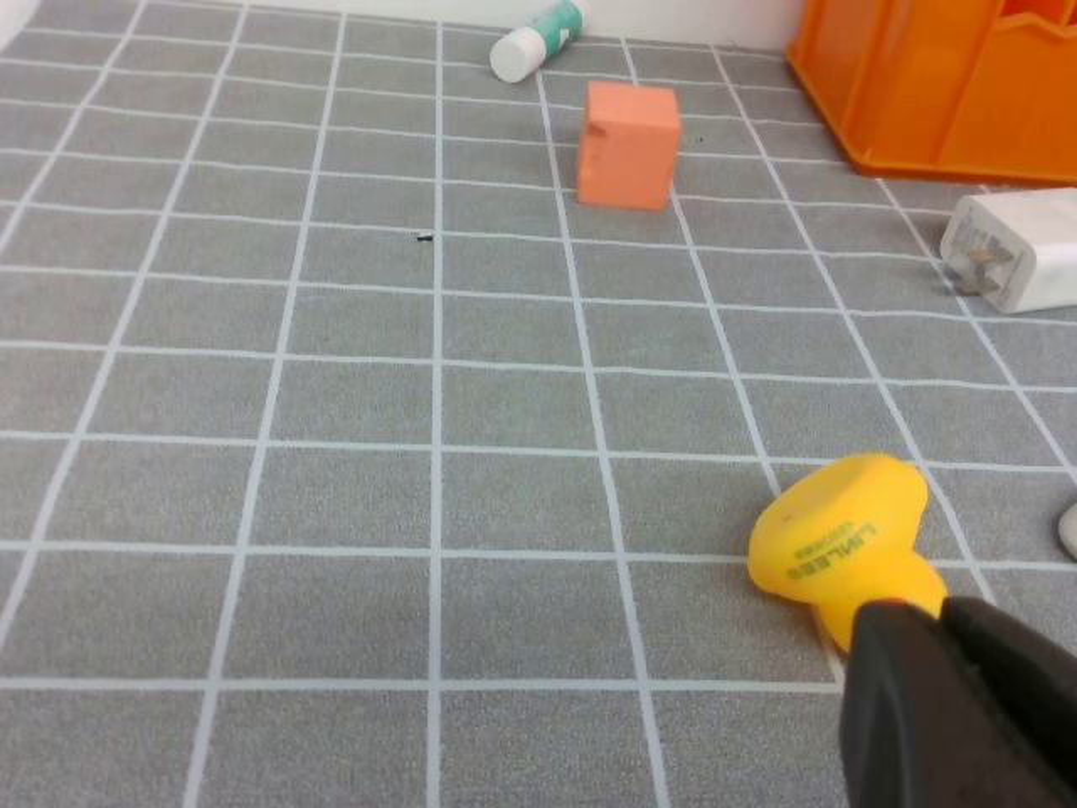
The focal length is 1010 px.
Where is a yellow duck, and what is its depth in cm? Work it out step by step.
Position in the image: (832, 542)
Endpoints: (762, 587), (918, 525)
Apparent size = √((918 − 762)² + (587 − 525)²) = 168 px
True size ≈ 4.0 cm
Depth = focal length × true size / apparent size = 1010 × 4.0 / 168 = 24.0 cm
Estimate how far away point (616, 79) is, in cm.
51.8
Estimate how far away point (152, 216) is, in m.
0.377
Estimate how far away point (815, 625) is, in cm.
26.2
